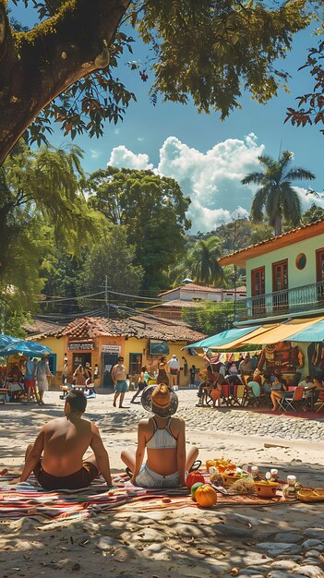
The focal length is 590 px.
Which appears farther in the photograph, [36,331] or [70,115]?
[36,331]

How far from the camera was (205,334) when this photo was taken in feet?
149

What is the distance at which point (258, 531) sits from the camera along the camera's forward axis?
14.5ft

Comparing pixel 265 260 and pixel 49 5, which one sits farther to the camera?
pixel 265 260

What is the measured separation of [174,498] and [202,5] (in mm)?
5891

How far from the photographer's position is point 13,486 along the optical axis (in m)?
5.71

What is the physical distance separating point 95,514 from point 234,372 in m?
18.0

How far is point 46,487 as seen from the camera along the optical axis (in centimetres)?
562

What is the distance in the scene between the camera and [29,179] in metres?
16.6

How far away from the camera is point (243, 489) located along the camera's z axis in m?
5.64

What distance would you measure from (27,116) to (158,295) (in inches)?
1898

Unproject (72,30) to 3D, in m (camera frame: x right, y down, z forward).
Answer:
(-0.77, -2.23, 5.09)

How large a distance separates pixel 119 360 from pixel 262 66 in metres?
11.8

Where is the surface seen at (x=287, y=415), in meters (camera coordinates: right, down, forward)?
(3.41, 3.45, 16.00)

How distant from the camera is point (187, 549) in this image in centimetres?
392

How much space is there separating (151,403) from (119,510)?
1.09 metres

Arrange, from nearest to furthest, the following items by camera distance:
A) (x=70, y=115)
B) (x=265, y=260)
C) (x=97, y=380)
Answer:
(x=70, y=115), (x=265, y=260), (x=97, y=380)

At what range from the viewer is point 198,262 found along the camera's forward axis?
2378 inches

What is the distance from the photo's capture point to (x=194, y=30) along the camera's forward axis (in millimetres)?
7980

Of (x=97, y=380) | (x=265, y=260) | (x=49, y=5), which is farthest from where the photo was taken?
(x=97, y=380)

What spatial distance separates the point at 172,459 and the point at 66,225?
469 inches

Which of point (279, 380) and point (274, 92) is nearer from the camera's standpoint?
point (274, 92)

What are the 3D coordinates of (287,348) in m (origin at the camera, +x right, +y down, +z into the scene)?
(4.91, 2.33, 23.02)
